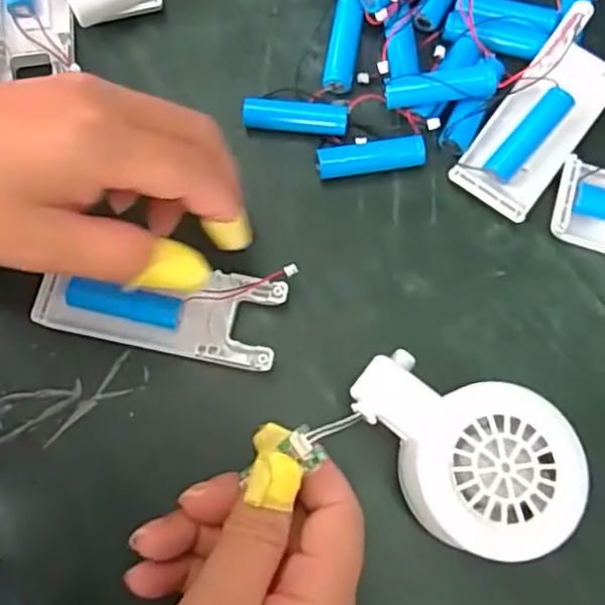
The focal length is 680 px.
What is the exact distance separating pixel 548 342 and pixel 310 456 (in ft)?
0.405

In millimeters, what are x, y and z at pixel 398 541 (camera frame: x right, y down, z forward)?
(38, 94, 286)

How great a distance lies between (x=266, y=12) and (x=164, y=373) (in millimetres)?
193

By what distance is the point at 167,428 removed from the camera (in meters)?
0.302

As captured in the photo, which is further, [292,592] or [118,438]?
[118,438]

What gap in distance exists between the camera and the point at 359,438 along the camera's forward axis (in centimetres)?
29.1

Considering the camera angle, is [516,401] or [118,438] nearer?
[516,401]

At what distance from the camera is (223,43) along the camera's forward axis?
1.103 ft

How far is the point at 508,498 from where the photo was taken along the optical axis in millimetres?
244

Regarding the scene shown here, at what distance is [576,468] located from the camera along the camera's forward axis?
0.812ft

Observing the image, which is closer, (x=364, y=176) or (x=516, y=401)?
(x=516, y=401)

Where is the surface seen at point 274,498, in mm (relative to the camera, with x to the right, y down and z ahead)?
(-10, 66, 243)

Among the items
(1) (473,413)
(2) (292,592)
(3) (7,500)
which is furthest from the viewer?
(3) (7,500)

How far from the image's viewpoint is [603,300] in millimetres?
312

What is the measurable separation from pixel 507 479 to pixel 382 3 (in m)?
0.226

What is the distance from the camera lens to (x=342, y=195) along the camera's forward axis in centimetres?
32.2

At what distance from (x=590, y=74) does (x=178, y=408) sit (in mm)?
243

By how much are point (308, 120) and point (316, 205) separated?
0.041 metres

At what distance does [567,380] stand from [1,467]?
244 millimetres

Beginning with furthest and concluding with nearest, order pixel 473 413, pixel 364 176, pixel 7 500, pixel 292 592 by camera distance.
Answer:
pixel 364 176 → pixel 7 500 → pixel 473 413 → pixel 292 592

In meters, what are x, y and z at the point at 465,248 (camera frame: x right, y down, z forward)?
(0.075, -0.026, 0.317)

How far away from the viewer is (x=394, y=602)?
0.283 metres

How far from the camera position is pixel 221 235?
0.879 feet
